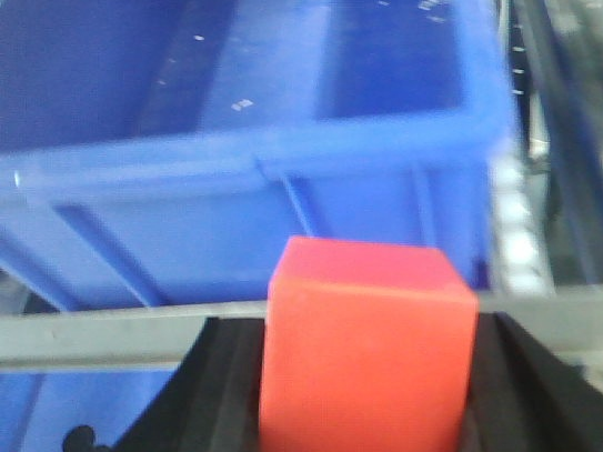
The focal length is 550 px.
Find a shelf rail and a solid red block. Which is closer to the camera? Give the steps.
Shelf rail: pixel (112, 334), depth ≈ 41.7 cm
Solid red block: pixel (367, 361), depth ≈ 8.7 cm
Comparison: 8.7 < 41.7
Closer: solid red block
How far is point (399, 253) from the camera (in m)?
0.11
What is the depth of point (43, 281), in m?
0.39
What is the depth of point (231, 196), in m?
0.30
